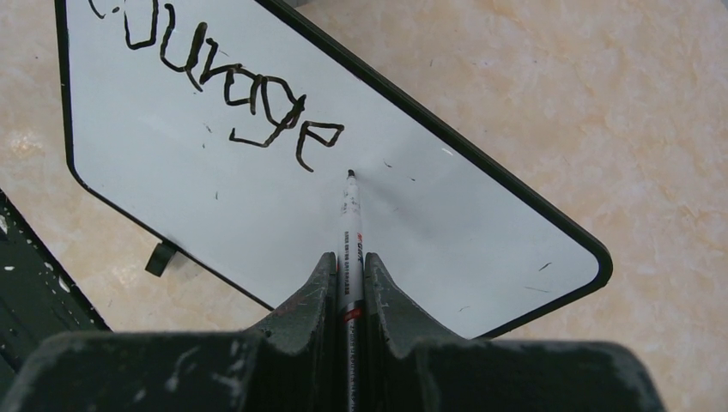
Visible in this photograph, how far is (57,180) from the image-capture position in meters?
0.29

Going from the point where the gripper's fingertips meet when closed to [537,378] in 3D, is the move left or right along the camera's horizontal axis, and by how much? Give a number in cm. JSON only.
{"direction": "right", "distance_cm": 1.8}

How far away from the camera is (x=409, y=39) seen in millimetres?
347

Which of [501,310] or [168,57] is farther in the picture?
[501,310]

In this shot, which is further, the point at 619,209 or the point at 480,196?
the point at 619,209

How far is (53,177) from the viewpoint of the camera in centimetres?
29.3

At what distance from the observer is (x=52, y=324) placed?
0.29m

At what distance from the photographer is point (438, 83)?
1.154ft

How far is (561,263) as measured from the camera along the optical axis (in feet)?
0.60

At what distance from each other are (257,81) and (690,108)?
0.48 m

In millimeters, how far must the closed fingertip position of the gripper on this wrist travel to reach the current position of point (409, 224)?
57

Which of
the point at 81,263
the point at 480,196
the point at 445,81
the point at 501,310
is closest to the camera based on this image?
the point at 480,196

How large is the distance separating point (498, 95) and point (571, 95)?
8.3cm

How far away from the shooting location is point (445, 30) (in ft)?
1.16

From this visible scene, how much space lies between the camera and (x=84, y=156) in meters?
0.25

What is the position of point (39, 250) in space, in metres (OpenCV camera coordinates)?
(-0.257, 0.033, 0.290)

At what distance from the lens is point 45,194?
0.956ft

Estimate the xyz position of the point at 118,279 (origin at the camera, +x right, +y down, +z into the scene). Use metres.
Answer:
(-0.201, 0.058, 0.301)

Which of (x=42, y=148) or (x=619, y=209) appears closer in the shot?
(x=42, y=148)

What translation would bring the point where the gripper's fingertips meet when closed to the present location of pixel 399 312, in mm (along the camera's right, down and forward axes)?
(12, 3, -65)

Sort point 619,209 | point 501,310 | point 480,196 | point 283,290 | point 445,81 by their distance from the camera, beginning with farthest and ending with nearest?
point 619,209
point 445,81
point 283,290
point 501,310
point 480,196

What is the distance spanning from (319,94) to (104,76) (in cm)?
12.8

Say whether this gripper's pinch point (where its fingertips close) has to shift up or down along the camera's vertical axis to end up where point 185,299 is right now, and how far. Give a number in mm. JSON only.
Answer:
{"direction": "down", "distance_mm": 56}

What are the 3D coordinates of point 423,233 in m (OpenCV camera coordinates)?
(0.032, 0.014, 0.199)

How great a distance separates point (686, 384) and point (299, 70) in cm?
52.1

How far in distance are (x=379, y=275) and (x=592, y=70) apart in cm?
39.7

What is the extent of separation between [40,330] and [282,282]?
20.2cm
